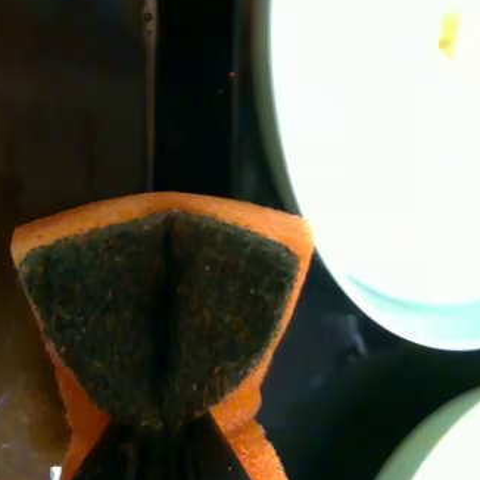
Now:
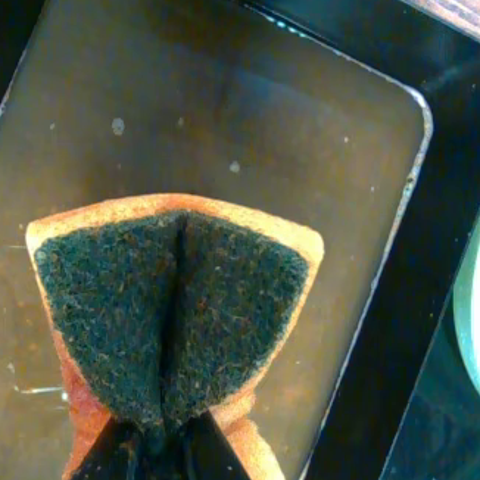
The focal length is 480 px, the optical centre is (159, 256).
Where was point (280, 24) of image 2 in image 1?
out of view
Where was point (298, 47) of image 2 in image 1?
out of view
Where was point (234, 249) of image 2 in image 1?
moved
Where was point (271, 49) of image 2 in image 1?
out of view
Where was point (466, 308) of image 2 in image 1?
[285, 185]
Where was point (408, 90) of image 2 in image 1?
out of view
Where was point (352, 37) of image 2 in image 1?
out of view
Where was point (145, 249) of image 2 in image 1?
moved
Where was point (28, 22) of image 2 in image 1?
out of view
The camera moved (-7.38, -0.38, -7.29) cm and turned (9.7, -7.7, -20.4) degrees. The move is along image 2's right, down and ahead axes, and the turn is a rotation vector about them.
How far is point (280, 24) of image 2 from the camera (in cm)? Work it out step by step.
Match in image 1: out of view, so can't triangulate
Depth by eye ~ 19.9 cm
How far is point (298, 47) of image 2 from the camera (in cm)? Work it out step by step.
Match in image 1: out of view, so can't triangulate
Depth by eye ~ 20.1 cm
